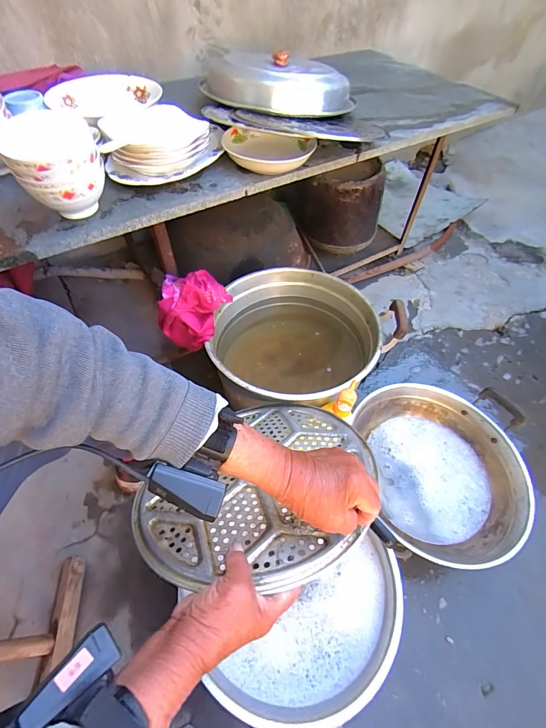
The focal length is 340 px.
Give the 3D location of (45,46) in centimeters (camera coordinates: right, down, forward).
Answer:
(-50.4, -70.2, 76.0)

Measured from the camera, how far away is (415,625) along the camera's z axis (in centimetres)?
62.4

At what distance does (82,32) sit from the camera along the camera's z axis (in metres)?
0.778

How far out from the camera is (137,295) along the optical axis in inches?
42.69

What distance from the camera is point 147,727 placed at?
0.809 feet

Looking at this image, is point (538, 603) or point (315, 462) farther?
point (538, 603)

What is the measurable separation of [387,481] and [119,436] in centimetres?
61.7

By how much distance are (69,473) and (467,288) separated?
4.190ft

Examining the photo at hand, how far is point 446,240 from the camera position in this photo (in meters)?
1.324

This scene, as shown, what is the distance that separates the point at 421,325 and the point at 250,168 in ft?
2.261

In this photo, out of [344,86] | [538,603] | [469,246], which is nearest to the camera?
[538,603]

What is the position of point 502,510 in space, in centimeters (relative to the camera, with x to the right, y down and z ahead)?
(45.5, 29.1, 68.1)

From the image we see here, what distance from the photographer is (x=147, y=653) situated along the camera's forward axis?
0.955ft

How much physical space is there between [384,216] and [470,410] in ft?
3.095

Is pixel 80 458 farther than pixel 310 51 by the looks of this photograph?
No

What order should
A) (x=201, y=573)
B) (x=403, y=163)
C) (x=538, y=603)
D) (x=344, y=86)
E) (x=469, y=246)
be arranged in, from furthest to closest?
1. (x=403, y=163)
2. (x=469, y=246)
3. (x=344, y=86)
4. (x=538, y=603)
5. (x=201, y=573)

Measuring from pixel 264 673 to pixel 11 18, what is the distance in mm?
1294

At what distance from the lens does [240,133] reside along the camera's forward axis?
0.706 meters

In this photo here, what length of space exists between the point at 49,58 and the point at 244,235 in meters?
0.567

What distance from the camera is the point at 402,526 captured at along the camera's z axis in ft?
2.267

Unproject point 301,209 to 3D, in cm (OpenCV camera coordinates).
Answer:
(8.7, -48.0, 106.7)

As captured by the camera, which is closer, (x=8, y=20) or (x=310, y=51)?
(x=8, y=20)

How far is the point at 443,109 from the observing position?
0.957 meters
